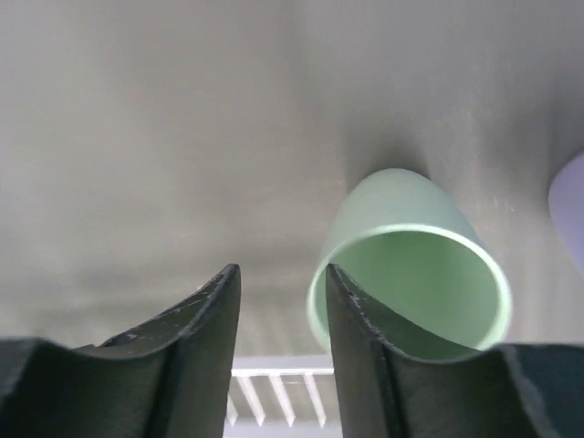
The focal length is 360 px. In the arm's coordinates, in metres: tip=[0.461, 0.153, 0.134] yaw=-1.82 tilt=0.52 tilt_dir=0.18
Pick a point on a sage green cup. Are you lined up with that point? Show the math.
Sage green cup: at (398, 248)
Where the gripper would land: (321, 190)
Error right in the image ≈ 0.055 m
Error up in the image ≈ -0.028 m
Image right, in the arm's axes = (cos(yaw), sin(yaw)) = (cos(-1.82), sin(-1.82)) = (-0.247, -0.969)
Image up, in the arm's axes = (-sin(yaw), cos(yaw)) = (0.969, -0.247)
Move = error right · image right + error up · image up = 0.055 · (-0.247, -0.969) + (-0.028) · (0.969, -0.247) = (-0.041, -0.046) m
Target = tip + move = (0.461, 0.153) + (-0.041, -0.046) = (0.420, 0.107) m
Distance to move = √((-0.041)² + (-0.046)²) = 0.062 m
Lined up (within 0.02 m)? 0.062 ≥ 0.02, so no
